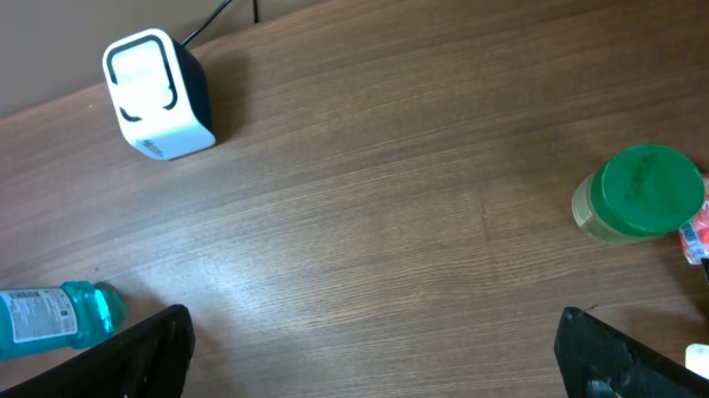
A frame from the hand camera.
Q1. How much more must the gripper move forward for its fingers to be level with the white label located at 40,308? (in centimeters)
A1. 21cm.

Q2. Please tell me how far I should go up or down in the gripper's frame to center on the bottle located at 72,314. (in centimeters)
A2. 21cm down.

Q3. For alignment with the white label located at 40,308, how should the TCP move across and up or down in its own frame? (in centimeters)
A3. 32cm to the left / 19cm down.

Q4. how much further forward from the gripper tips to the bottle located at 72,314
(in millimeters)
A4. 227mm.

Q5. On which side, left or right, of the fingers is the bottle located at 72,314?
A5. Left.

